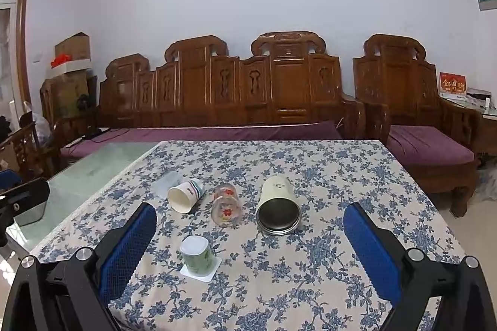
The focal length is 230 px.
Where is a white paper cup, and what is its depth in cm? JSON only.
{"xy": [184, 194], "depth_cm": 52.2}
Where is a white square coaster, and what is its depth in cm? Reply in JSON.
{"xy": [204, 278], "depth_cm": 35.0}
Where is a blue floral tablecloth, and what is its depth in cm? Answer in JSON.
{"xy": [326, 159], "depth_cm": 77.0}
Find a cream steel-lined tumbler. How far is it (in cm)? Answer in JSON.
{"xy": [277, 205], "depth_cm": 47.3}
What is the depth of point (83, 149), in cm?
138.0
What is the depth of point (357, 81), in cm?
146.4
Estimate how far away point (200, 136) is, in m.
1.485
